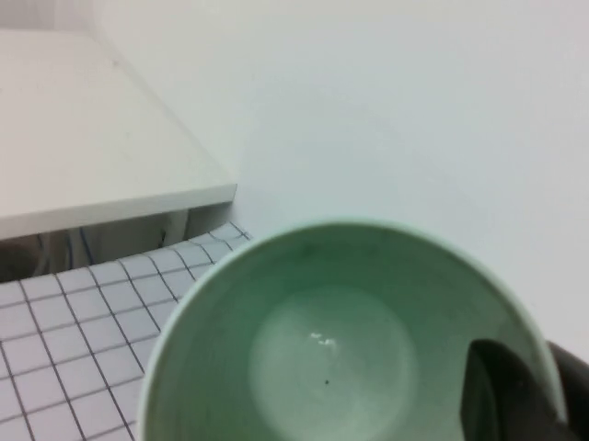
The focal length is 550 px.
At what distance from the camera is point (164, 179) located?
748 mm

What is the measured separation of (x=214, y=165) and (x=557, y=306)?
1.679 ft

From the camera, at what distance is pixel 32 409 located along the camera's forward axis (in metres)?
0.50

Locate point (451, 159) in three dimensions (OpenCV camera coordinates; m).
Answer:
(0.141, -0.058, 0.479)

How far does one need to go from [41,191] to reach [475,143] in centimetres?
49.2

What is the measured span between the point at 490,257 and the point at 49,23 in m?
1.03

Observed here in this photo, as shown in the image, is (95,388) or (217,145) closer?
(95,388)

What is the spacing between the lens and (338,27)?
1.815ft

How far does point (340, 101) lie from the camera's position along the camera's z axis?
22.51 inches

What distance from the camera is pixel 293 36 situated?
2.003 feet

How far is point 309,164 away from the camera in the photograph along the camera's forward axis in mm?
629

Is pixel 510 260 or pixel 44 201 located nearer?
pixel 510 260

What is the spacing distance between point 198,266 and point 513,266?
0.40 metres

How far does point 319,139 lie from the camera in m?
0.61

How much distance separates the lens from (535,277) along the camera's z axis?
43.1 centimetres

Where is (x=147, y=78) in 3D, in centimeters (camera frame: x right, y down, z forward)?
(-22.5, -24.1, 90.3)

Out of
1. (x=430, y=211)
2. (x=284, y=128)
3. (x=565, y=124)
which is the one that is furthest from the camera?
(x=284, y=128)

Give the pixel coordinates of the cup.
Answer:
[331,359]
